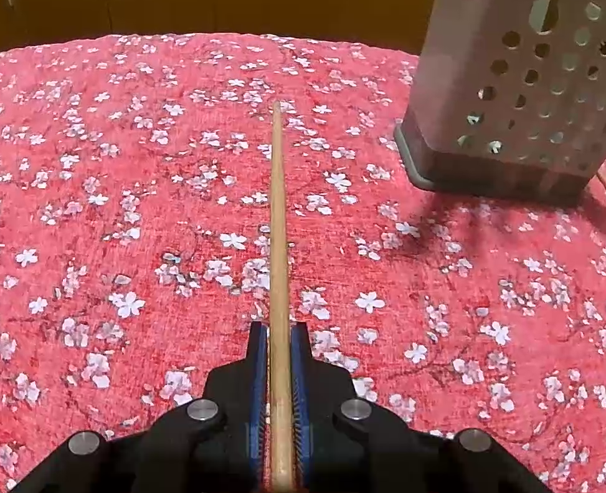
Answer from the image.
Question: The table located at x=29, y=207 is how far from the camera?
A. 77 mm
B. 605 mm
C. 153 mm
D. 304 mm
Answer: C

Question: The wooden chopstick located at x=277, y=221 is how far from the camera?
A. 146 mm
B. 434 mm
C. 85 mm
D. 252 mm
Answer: A

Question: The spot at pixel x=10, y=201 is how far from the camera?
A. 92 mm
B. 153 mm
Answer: B

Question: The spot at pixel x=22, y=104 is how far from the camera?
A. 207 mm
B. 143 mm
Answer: A

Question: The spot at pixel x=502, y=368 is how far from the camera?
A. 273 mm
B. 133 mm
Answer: B

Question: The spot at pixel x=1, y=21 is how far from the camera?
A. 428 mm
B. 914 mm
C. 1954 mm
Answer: B

